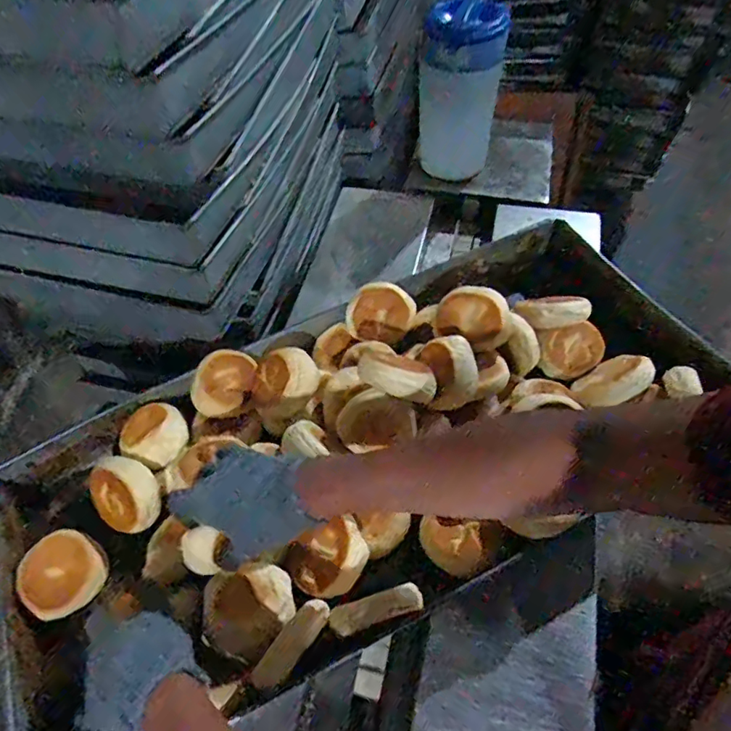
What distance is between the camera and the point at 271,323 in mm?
859

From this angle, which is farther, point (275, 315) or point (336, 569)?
point (275, 315)

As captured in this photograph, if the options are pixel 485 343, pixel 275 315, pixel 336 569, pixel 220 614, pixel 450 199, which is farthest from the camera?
pixel 450 199

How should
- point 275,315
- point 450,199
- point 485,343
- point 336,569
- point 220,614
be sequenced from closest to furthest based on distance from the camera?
point 220,614 → point 336,569 → point 485,343 → point 275,315 → point 450,199

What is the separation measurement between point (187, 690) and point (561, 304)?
0.558 metres

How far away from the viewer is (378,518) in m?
0.585

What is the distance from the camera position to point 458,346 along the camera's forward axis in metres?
0.615

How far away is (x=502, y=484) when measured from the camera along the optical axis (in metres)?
0.586

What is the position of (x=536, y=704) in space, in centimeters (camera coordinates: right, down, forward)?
(16.3, 32.3, 51.7)

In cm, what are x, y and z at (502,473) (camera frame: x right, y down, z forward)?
(15.0, 11.7, 59.0)

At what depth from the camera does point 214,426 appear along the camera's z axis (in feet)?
2.230

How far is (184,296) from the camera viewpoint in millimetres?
741

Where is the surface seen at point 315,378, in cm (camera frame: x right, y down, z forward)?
(-5.9, 1.6, 64.8)

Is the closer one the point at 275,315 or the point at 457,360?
the point at 457,360

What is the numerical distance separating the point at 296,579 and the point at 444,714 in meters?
0.190

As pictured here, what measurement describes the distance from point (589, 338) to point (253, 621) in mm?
516

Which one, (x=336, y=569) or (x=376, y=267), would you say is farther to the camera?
(x=376, y=267)

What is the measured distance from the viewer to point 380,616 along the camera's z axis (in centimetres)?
49.9

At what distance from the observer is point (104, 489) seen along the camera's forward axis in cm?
63.2

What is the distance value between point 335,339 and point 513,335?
0.765 ft

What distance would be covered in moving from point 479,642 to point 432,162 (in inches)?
33.30

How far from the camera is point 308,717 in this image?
1.785 ft

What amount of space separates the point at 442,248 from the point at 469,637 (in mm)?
624
